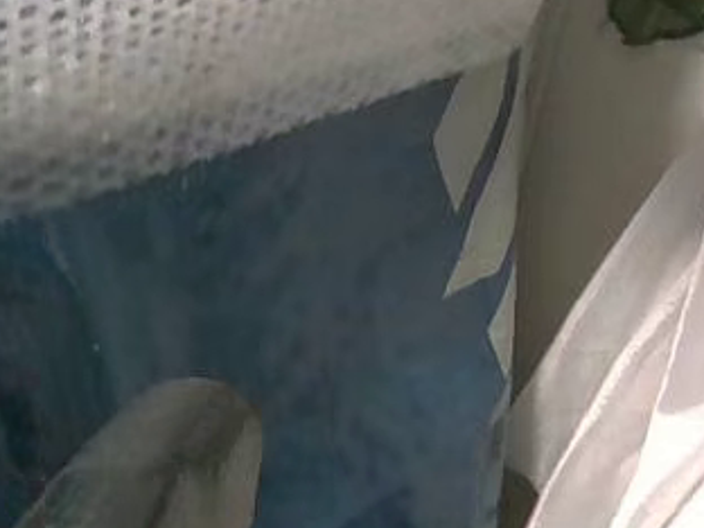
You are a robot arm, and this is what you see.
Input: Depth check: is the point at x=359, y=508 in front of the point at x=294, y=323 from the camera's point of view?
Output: No.
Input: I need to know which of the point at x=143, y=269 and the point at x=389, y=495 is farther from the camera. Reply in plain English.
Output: The point at x=389, y=495, I'd say.
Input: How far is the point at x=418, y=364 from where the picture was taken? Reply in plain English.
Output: The camera is 18.6 in from the point at x=418, y=364.
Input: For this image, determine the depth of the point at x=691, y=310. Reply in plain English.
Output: 19.0 in or so.
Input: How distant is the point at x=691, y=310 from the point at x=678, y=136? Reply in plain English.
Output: Around 5.0 in, point to point.
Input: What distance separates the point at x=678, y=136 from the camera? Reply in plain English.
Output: About 21.8 in.
